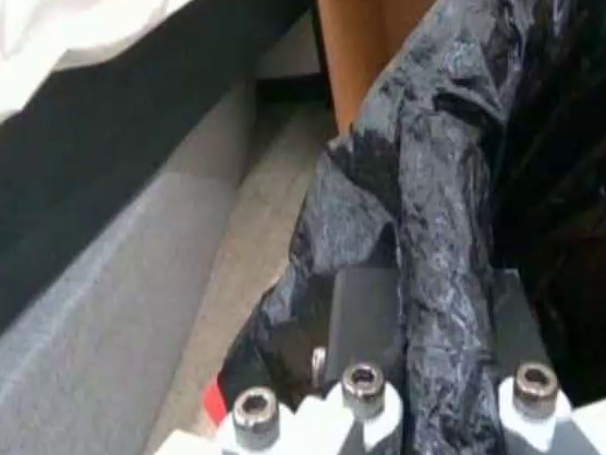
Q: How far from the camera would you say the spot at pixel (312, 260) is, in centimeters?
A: ~13.9 centimeters
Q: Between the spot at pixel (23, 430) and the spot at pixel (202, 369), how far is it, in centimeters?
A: ~25.1 centimeters
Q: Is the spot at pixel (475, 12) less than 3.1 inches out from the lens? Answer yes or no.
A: no
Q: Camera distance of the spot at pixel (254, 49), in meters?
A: ~0.798 meters
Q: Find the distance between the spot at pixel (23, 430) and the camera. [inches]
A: ~16.8 inches
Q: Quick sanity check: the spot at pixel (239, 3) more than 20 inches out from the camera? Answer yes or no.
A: yes
